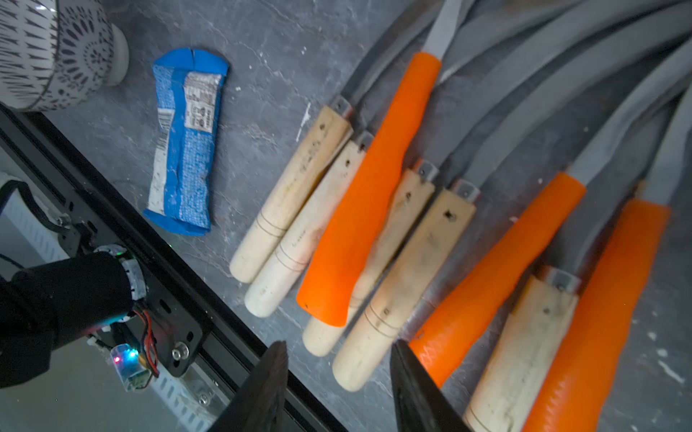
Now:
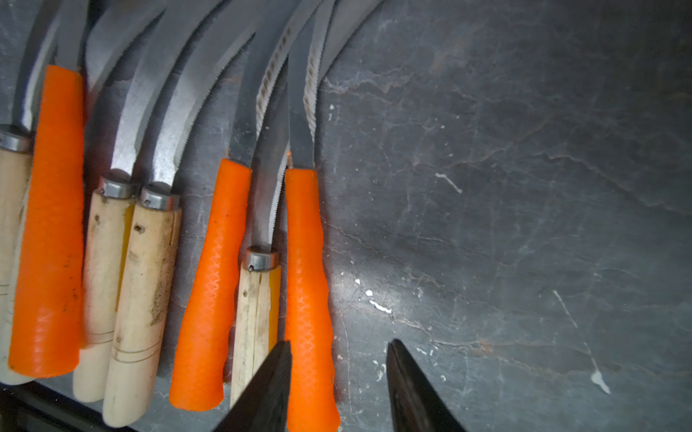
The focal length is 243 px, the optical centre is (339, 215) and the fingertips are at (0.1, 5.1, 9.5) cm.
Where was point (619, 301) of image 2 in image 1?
out of view
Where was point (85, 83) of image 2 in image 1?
[436, 73]
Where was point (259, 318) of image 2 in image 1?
[555, 341]
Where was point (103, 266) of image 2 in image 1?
[393, 240]
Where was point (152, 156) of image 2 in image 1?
[475, 150]
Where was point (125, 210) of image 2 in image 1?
[429, 195]
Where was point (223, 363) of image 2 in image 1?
[462, 357]
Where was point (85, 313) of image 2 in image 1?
[359, 277]
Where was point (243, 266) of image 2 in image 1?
[542, 279]
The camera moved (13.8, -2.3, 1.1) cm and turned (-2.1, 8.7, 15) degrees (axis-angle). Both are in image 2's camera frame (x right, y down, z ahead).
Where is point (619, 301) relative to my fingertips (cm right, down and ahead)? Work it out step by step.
Match in image 1: out of view, so can't triangulate
Depth by eye ≈ 12.3 cm
Right of the camera ≈ 14.2 cm
Down from the camera ≈ 4.1 cm
From the fingertips = (right, down, depth) − fingertips = (14.2, 4.1, 12.3) − (0.1, 5.1, 9.5) = (14.1, -1.0, 2.8) cm
If I closed now, would that point be between the fingertips? no
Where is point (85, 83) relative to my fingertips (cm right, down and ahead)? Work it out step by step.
Match in image 1: (436, 73)
Lens distortion: small
Without the rotation = (436, 73) rotated by (2.1, -8.7, -15) degrees = (358, 51)
Disparity in x = 358 − 85 = 273 px
Pixels from centre = 358 − 339 = 19 px
Depth = (focal length × move right − pixels from centre × move ahead) / disparity = (243 × 13.8 − 19 × 1.1) / 273 = (3353.4 − 20.9) / 273 = 3332.5 / 273 = 12.2 cm
Right of the camera ≈ -12.8 cm
Down from the camera ≈ -6.2 cm
From the fingertips = (right, down, depth) − fingertips = (-12.8, -6.2, 12.2) − (0.1, 5.1, 9.5) = (-12.9, -11.3, 2.7) cm
If I closed now, would that point be between the fingertips? no
